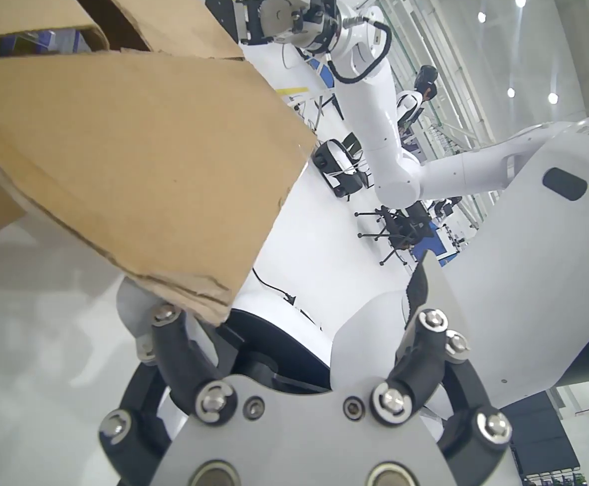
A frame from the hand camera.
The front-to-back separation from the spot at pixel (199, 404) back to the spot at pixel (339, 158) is 9 feet.
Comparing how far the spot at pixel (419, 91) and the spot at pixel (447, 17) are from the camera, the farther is the spot at pixel (447, 17).
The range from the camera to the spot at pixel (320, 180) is 9 feet.
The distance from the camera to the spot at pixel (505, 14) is 13 feet.
